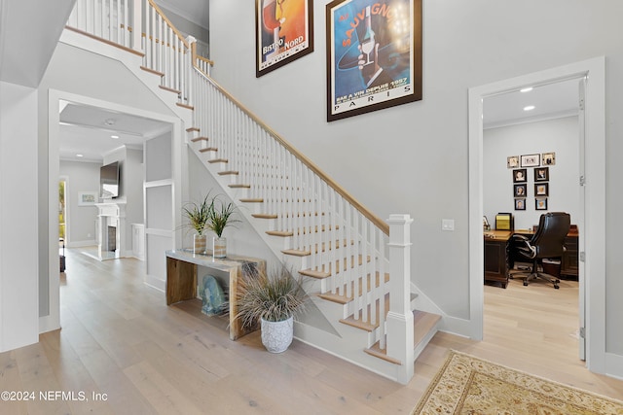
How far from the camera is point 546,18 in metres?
2.31

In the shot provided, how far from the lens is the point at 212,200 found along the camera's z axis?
3664 mm

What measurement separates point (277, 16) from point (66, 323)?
4.82 m

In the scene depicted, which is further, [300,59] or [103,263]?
[103,263]

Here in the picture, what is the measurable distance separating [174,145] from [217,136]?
0.75m

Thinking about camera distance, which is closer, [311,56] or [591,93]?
[591,93]

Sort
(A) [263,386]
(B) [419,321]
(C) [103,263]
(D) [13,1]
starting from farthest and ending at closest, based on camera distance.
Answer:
(C) [103,263] → (B) [419,321] → (A) [263,386] → (D) [13,1]

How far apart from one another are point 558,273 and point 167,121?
6416mm

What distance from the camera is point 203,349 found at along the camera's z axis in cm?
248

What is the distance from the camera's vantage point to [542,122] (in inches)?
205

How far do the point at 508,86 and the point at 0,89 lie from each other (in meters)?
4.40

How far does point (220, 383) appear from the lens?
6.54 ft

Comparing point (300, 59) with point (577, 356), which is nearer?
point (577, 356)

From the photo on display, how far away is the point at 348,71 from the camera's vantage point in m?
3.45

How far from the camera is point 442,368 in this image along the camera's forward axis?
2.16m

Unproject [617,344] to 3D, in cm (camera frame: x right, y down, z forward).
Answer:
(225, 101, 206)

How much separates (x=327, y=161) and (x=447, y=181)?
1487mm

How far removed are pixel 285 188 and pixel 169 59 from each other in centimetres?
284

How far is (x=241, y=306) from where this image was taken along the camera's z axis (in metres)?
2.68

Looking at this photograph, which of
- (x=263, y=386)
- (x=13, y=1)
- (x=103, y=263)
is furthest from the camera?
(x=103, y=263)

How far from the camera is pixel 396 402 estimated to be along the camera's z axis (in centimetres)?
180

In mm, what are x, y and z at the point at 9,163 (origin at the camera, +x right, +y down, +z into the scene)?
(-2666, -386, 2475)

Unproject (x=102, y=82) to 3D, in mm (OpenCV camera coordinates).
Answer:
(-2412, -1450, 3240)
